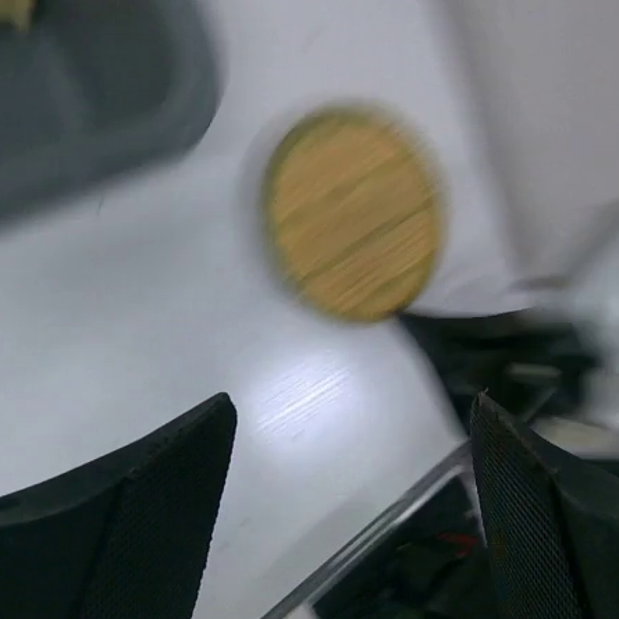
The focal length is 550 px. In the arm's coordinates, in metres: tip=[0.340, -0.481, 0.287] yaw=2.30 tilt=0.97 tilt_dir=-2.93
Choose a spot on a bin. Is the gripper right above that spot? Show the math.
Bin: at (52, 98)
Where the gripper would land: (129, 336)
Offset right in the picture: about -0.043 m
Offset up in the picture: about 0.146 m
Picture right, in the arm's axes = (cos(yaw), sin(yaw)) = (cos(2.30), sin(2.30)) = (-0.666, 0.746)
Picture up, in the arm's axes = (-sin(yaw), cos(yaw)) = (-0.746, -0.666)
Move = offset right * picture right + offset up * picture up = -0.043 * (-0.666, 0.746) + 0.146 * (-0.746, -0.666) = (-0.080, -0.129) m
Target = tip + move = (0.340, -0.481) + (-0.080, -0.129) = (0.260, -0.610) m
Distance to move = sqrt((-0.080)^2 + (-0.129)^2) = 0.152 m
Lined up (within 0.02 m)? 0.152 >= 0.02, so no
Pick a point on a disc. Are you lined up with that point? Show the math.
Disc: at (351, 213)
Where the gripper would land: (129, 336)
Offset right in the picture: about 0.171 m
Offset up in the picture: about 0.095 m
Picture right, in the arm's axes = (cos(yaw), sin(yaw)) = (cos(2.30), sin(2.30)) = (-0.666, 0.746)
Picture up, in the arm's axes = (-sin(yaw), cos(yaw)) = (-0.746, -0.666)
Move = offset right * picture right + offset up * picture up = 0.171 * (-0.666, 0.746) + 0.095 * (-0.746, -0.666) = (-0.185, 0.064) m
Target = tip + move = (0.340, -0.481) + (-0.185, 0.064) = (0.155, -0.417) m
Distance to move = sqrt((-0.185)^2 + 0.064^2) = 0.196 m
Lined up (within 0.02 m)? 0.196 >= 0.02, so no
